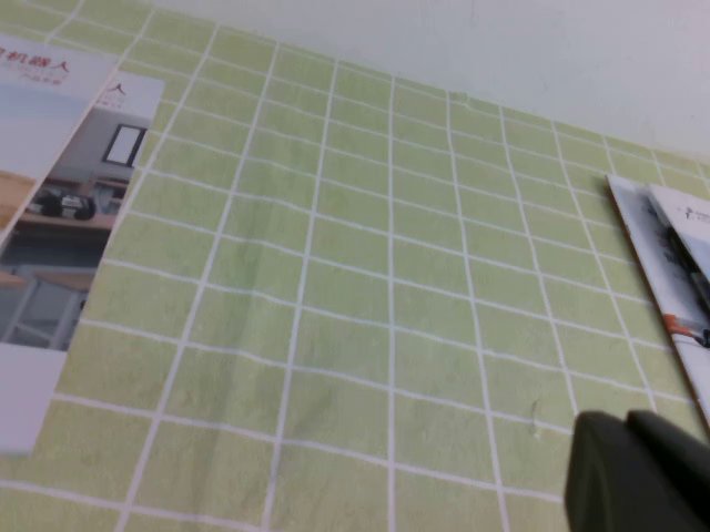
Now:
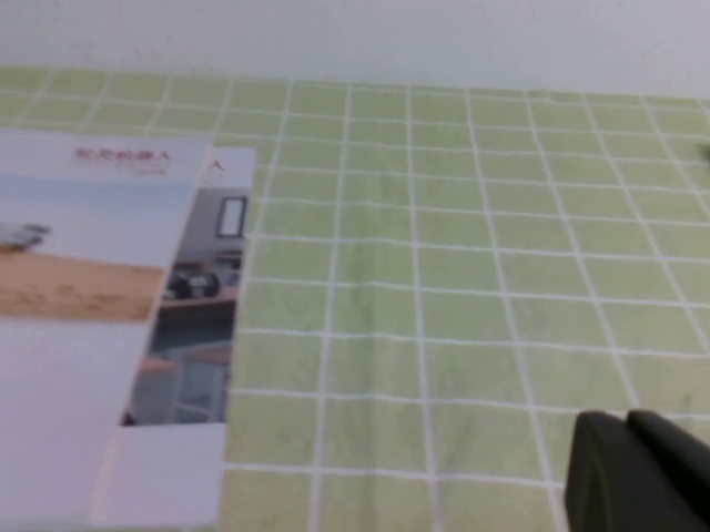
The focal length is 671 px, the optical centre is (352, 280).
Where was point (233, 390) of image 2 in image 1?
[85, 320]
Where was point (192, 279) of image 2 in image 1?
[65, 198]
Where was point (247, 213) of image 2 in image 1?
[143, 145]
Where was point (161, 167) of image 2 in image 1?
[56, 78]
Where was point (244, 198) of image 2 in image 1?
[142, 129]
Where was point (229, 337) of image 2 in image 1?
[95, 265]
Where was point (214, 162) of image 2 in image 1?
[116, 85]
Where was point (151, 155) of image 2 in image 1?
[47, 63]
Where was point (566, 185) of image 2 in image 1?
[468, 189]
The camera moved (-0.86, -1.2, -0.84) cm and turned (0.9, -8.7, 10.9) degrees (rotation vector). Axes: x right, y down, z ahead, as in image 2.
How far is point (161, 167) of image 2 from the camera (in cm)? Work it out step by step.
In image 1: (56, 78)
Lens distortion: small
With the camera's turn undone = (56, 78) rotated by (-0.9, 8.7, -10.9) degrees = (142, 147)
Shift in y = 147 - 167 = -20 px
Pixels from centre = 147 - 280 = -133 px
Depth = (focal length · move down - pixels from centre · move ahead) / shift = (671 · (-1.2) - (-133) · (-0.84)) / (-20) = (-805.2 - 111.72) / (-20) = -916.92 / (-20) = 45.8 cm
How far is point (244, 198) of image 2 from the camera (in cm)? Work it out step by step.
In image 1: (142, 129)
Lens distortion: small
With the camera's turn undone = (142, 129) rotated by (-0.9, 8.7, -10.9) degrees = (227, 177)
Shift in y = 177 - 198 = -21 px
Pixels from centre = 177 - 280 = -103 px
Depth = (focal length · move down - pixels from centre · move ahead) / shift = (671 · (-1.2) - (-103) · (-0.84)) / (-21) = (-805.2 - 86.52) / (-21) = -891.72 / (-21) = 42.5 cm
